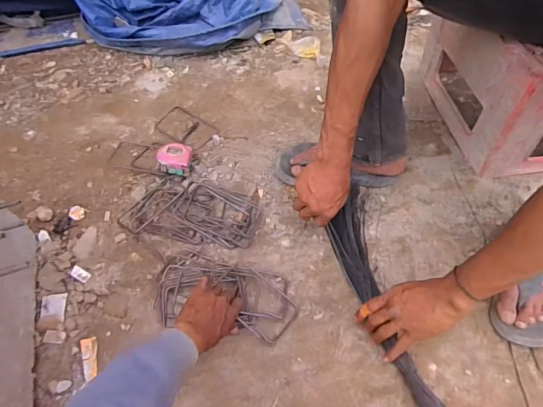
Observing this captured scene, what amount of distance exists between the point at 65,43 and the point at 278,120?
768mm

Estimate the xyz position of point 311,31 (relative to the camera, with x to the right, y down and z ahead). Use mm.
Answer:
(136, -579, 1354)

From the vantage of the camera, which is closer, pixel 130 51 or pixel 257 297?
pixel 257 297

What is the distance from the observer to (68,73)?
3.937 feet

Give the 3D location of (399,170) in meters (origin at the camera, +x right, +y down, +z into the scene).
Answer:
(0.287, -0.074, 0.891)

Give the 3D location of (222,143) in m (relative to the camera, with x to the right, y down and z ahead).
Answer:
(-0.127, -0.156, 1.042)

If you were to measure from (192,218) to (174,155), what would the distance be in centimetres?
16.3

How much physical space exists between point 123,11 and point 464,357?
4.209 feet

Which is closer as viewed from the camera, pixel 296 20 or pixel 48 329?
pixel 48 329

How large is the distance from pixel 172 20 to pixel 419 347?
1174mm

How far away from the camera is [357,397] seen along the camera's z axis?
25.51 inches

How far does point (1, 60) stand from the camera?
1281 millimetres

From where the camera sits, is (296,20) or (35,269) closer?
(35,269)

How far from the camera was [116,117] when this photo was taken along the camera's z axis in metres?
1.092

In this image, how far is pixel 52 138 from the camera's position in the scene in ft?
3.442

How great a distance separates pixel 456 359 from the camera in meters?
0.683

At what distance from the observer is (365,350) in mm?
694

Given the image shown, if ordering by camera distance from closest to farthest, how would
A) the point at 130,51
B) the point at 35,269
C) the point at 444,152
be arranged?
1. the point at 35,269
2. the point at 444,152
3. the point at 130,51

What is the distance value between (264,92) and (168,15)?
426mm

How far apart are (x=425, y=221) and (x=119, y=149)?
29.76 inches

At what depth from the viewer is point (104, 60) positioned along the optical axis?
1.244 m

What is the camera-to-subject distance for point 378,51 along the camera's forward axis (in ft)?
1.993

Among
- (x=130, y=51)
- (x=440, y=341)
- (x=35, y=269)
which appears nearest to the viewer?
(x=440, y=341)
